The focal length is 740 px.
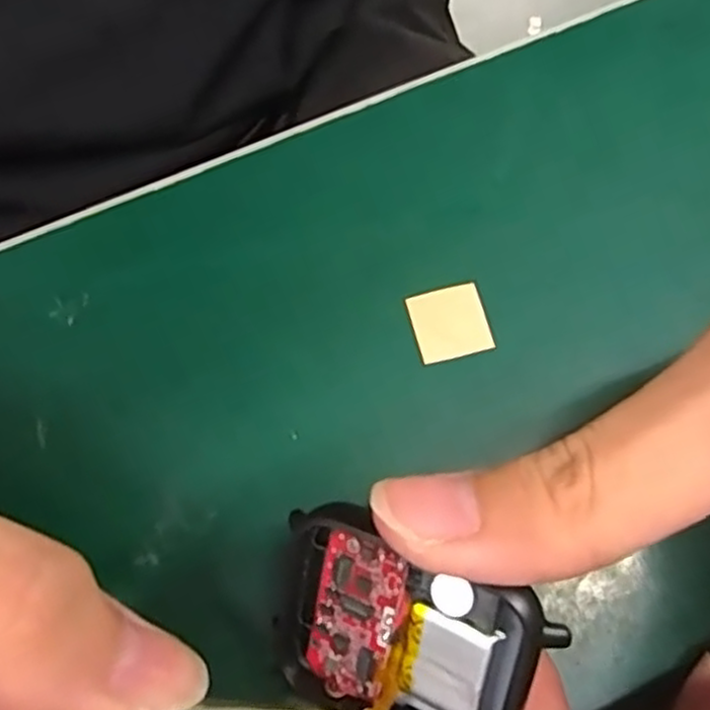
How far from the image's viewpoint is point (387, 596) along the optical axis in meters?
0.121

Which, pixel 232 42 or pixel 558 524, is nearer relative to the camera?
pixel 558 524

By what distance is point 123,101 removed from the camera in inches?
13.25

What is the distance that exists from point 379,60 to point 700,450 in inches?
11.77

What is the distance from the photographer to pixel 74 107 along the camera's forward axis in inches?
13.05

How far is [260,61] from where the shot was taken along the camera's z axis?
1.121 feet

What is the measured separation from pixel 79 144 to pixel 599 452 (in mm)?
305

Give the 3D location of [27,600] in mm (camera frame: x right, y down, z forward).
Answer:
(-43, 33, 101)

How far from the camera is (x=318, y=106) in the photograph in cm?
36.0

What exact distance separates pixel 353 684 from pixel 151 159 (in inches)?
11.20

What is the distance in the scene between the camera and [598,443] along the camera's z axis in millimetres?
105

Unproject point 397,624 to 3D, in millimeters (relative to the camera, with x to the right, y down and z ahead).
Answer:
(7, 45, 121)

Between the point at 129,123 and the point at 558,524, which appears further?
the point at 129,123

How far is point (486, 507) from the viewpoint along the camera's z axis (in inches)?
4.22

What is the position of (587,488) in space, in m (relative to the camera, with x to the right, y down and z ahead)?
(0.033, 0.019, 0.102)

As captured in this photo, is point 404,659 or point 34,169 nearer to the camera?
point 404,659

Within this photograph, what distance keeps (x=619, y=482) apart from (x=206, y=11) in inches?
11.40

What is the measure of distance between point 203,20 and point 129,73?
39mm

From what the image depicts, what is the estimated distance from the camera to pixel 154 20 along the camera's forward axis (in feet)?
1.045

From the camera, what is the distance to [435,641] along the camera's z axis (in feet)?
0.388

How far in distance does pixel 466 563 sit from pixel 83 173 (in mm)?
304
